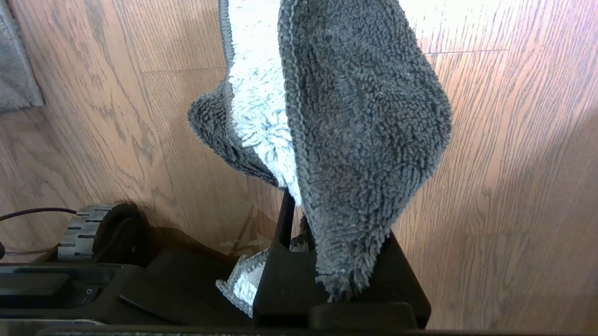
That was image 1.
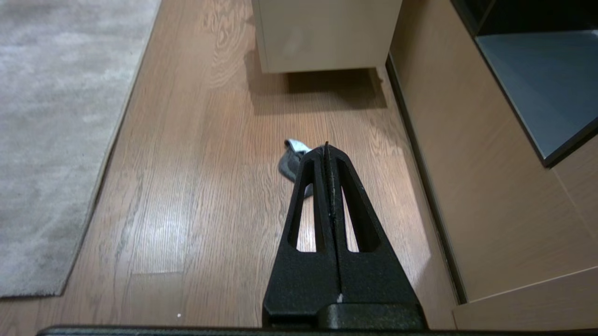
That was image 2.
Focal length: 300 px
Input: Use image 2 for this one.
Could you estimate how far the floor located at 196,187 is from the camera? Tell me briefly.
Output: 32.9 inches from the camera.
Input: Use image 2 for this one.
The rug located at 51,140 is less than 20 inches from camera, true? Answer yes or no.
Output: No.
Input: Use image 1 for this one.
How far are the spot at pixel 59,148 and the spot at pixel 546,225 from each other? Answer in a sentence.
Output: The distance is about 32.6 inches.
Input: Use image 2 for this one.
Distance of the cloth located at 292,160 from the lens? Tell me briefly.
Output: 32.8 inches or so.
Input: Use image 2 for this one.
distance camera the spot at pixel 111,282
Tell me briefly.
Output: Somewhere near 27.8 inches.
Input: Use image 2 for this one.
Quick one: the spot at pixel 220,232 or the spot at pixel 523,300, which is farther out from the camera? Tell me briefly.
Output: the spot at pixel 220,232
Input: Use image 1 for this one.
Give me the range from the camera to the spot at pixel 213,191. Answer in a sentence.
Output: The depth is 19.9 inches.
